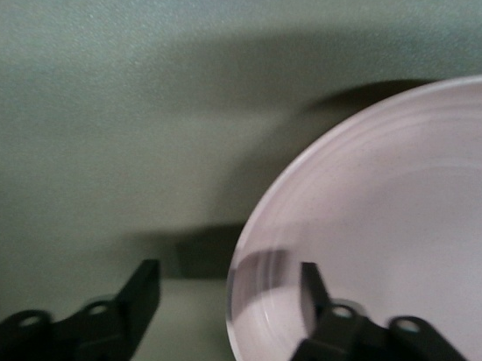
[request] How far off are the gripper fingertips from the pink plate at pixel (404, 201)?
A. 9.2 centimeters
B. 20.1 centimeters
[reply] A.
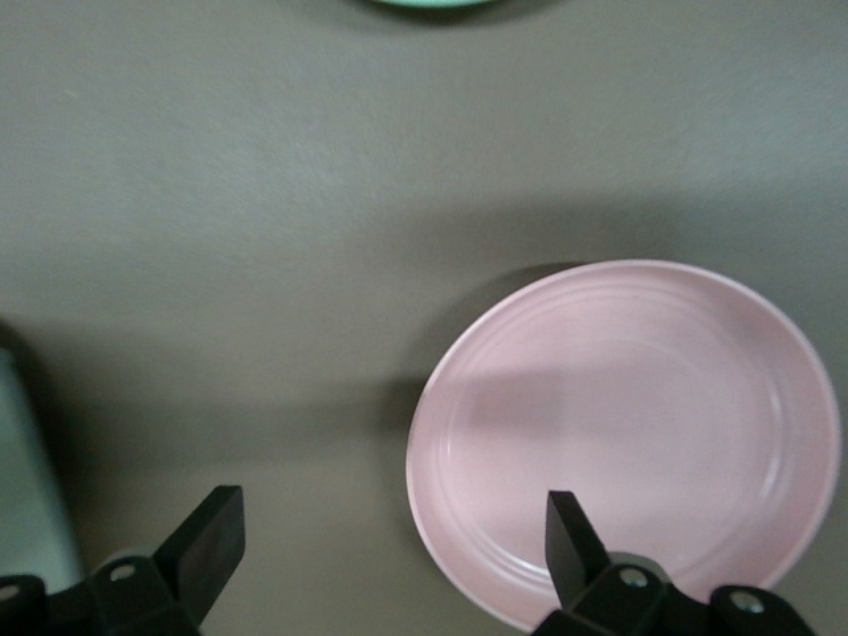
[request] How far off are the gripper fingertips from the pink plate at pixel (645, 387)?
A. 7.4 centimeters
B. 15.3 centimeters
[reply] B.
